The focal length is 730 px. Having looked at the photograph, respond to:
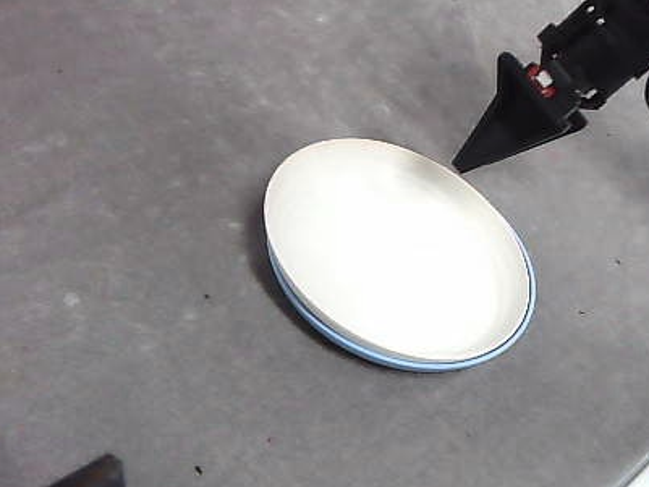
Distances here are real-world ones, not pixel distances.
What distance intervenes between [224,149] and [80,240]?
143 millimetres

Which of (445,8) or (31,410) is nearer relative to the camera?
(31,410)

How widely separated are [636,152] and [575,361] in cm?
30.6

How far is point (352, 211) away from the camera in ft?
1.816

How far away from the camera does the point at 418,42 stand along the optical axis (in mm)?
772

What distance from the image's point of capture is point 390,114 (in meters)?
0.679

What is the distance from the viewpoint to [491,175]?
0.652m

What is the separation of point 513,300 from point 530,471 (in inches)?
4.95

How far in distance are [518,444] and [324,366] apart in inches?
5.39

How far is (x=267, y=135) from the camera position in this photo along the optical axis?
2.030ft

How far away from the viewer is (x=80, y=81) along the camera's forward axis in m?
0.606

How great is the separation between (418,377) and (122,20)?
1.359ft

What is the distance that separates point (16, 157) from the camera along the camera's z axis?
21.13 inches

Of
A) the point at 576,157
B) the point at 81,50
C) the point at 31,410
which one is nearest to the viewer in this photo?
the point at 31,410

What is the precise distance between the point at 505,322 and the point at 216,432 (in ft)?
0.696

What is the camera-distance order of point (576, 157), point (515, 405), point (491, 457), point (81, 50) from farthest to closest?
point (576, 157)
point (81, 50)
point (515, 405)
point (491, 457)

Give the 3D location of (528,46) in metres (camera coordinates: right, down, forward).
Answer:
(0.229, -0.222, 0.827)

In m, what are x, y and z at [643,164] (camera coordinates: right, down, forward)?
(0.320, -0.081, 0.720)

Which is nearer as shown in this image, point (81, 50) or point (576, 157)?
point (81, 50)

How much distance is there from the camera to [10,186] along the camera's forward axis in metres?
0.518

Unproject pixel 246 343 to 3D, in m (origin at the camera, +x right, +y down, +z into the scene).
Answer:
(-0.049, 0.064, 0.472)

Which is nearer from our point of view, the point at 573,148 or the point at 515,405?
the point at 515,405

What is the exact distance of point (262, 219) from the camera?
0.552 meters
